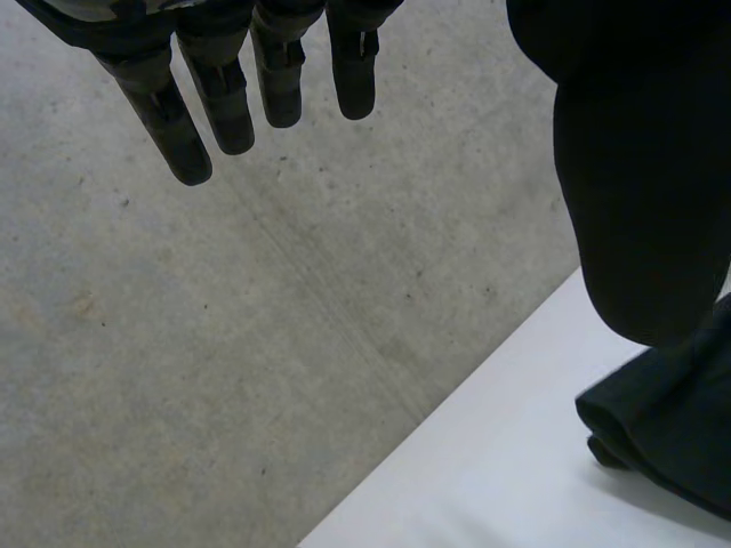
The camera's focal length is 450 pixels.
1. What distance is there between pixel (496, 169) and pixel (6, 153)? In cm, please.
69.8 cm
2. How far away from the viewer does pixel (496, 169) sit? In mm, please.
754 mm
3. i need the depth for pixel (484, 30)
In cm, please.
79.5 cm
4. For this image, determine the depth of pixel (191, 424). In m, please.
0.566 m
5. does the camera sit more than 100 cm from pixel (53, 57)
Nope
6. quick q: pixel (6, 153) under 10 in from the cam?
Nope
